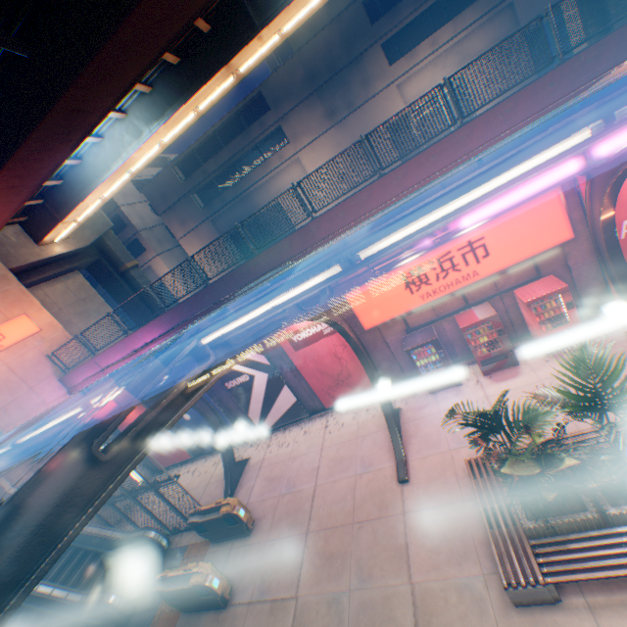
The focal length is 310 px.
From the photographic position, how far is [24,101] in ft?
30.7

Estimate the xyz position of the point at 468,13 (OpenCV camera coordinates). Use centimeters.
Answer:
(1113, -2152, 2247)

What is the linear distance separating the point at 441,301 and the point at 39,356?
61.0 feet

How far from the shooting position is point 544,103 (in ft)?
26.2

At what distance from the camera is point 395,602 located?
21.6 feet

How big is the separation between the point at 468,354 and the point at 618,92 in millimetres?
9890

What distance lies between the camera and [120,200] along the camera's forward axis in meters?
33.3

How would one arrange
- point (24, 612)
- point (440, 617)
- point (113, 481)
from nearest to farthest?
point (113, 481), point (440, 617), point (24, 612)

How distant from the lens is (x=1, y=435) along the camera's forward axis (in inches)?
291

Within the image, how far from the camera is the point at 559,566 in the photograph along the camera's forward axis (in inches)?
206

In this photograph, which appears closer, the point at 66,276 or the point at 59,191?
the point at 59,191

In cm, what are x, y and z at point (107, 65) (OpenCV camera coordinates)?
(-592, -712, 899)

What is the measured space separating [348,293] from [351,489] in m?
6.18

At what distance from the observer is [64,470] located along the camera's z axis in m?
2.40

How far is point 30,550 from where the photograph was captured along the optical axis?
207 centimetres

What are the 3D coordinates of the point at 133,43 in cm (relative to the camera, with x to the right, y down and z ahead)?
(-508, -763, 886)

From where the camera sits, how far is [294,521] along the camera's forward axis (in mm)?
9711

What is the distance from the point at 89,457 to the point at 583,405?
690cm

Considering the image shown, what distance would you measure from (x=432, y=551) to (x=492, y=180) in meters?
7.81

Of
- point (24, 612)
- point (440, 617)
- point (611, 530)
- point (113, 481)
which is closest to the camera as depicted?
point (113, 481)

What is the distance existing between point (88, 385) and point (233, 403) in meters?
6.08

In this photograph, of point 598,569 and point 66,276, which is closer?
point 598,569

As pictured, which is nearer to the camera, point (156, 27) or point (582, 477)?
point (582, 477)
